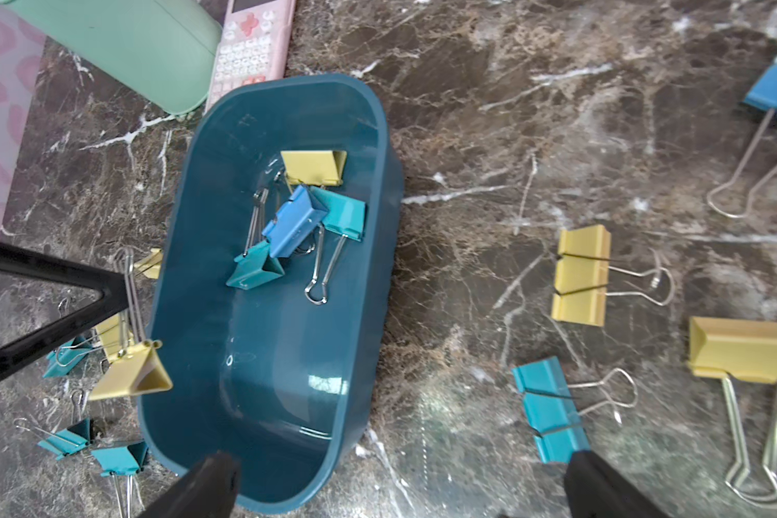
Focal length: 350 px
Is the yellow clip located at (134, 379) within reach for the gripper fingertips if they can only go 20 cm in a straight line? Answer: yes
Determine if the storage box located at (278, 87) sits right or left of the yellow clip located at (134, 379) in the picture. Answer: right
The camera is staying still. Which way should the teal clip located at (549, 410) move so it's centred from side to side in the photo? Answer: left
